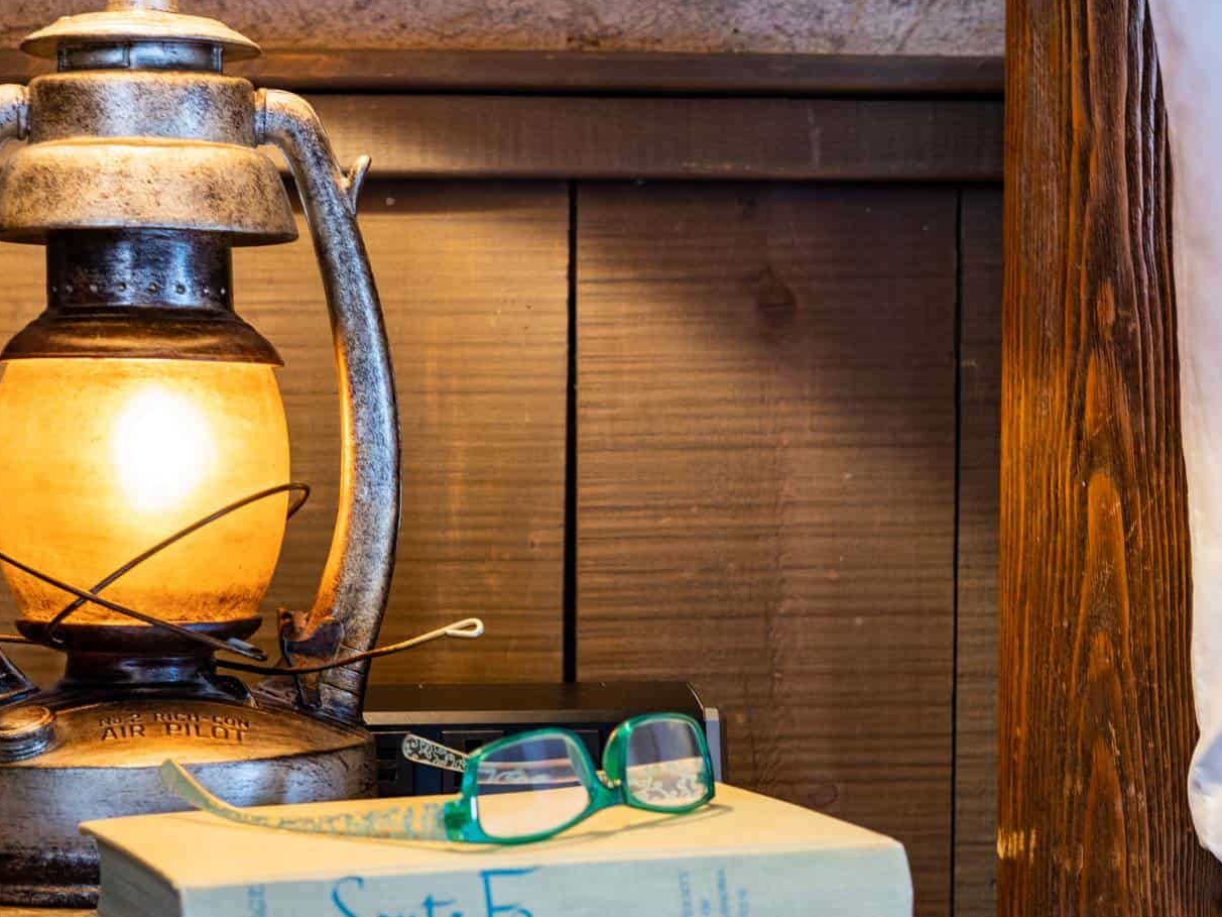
The green reading glasses sits 35.6 inches from the camera.
The camera is separated from point (x=237, y=531) by 38.5 inches.
The book is at a depth of 32.6 inches.
The estimated depth of point (x=518, y=289) from the camera is 49.4 inches.
Along the camera's viewing axis, the lantern globe is 37.7 inches out.
